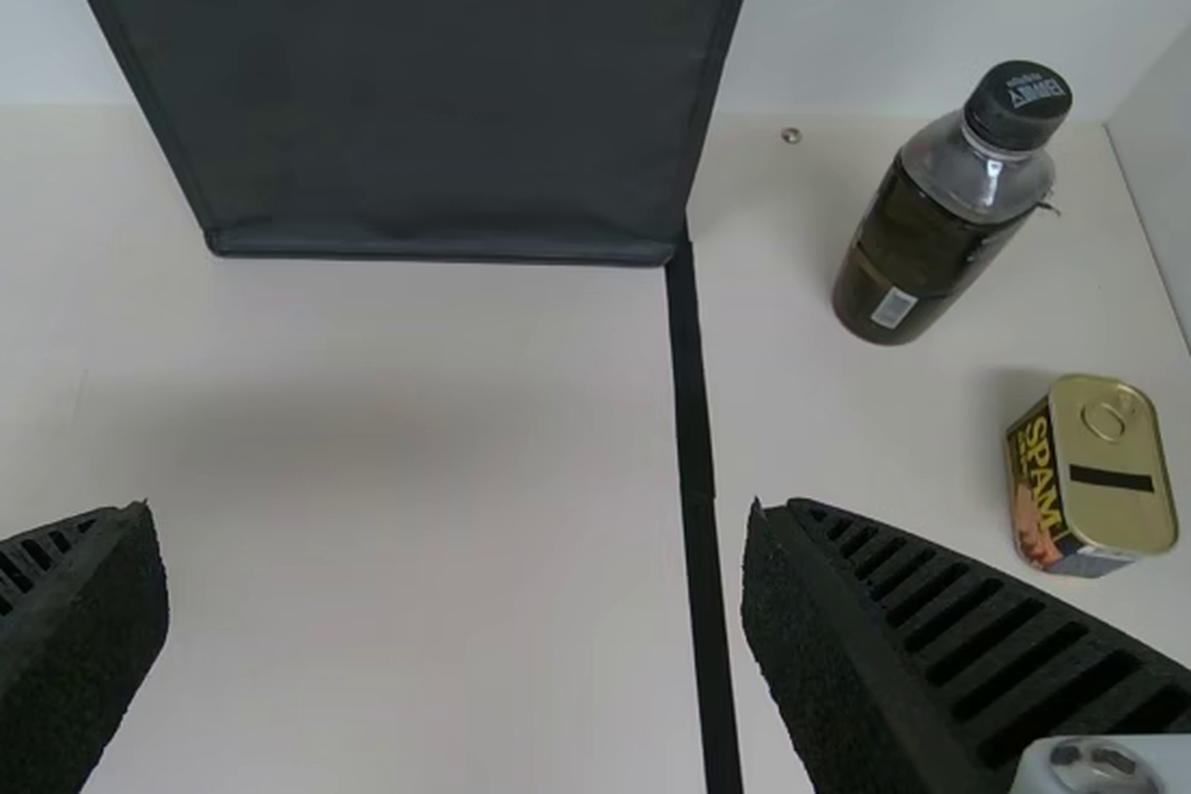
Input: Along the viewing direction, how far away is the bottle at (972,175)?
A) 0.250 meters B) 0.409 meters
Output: B)
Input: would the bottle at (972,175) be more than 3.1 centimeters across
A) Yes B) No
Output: A)
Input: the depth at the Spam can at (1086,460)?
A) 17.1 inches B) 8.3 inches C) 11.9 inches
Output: A)
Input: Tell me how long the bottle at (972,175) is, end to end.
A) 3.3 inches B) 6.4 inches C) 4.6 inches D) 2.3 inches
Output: B)
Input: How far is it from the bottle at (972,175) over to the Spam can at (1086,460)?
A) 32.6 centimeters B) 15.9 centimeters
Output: B)
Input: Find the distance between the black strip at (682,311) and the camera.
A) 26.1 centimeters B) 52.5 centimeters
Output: B)
